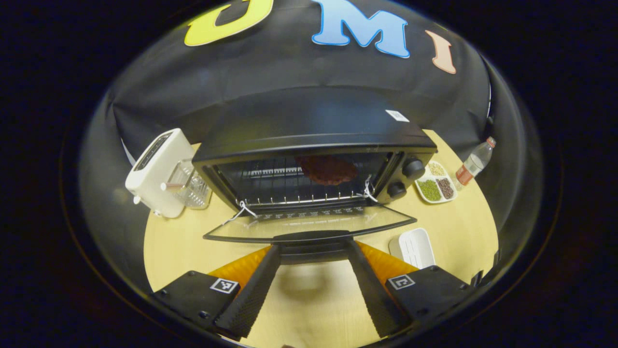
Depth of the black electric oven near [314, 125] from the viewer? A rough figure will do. I'd say 162 mm.
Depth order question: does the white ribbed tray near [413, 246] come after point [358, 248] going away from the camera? Yep
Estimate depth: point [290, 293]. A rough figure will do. Depth: 186 mm.
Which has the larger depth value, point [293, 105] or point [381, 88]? Point [381, 88] is more distant.
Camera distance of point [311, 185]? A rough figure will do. Maybe 266 mm.
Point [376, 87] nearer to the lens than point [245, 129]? Nope
